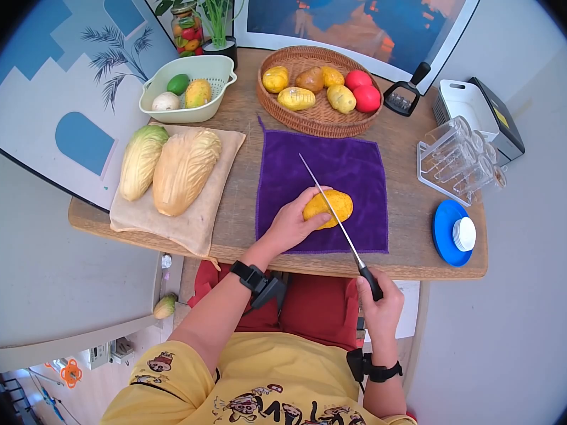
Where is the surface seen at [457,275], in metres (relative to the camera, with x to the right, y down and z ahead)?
(0.462, 0.161, 0.424)

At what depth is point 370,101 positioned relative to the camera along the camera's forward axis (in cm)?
46.6

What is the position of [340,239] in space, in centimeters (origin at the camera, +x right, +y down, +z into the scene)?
(11.4, 5.3, 42.2)

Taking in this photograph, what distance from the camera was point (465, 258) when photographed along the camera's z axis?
0.42 meters

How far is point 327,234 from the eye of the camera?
418 mm

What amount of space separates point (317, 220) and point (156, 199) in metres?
0.29

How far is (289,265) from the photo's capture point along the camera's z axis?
0.40 m

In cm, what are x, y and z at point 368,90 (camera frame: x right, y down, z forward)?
(21.1, -30.9, 45.5)

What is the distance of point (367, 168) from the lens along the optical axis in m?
0.47

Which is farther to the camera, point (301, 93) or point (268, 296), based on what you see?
point (301, 93)

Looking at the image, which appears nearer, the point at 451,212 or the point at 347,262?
the point at 347,262

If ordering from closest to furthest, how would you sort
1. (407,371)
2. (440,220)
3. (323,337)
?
(323,337), (440,220), (407,371)

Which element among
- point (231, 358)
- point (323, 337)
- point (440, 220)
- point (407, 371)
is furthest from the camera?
point (407, 371)

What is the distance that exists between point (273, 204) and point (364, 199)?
19.5cm

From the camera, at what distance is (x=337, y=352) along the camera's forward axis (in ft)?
1.23

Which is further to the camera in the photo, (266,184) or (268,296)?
(266,184)

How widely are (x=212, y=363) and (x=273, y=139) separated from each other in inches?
17.76

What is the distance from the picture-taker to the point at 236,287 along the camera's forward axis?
1.044ft

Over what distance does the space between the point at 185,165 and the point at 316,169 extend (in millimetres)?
264

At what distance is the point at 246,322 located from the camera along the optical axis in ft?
1.35

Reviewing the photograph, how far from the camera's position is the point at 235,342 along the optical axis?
34.2 centimetres

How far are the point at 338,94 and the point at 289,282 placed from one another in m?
0.48

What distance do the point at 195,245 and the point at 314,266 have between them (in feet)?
0.75
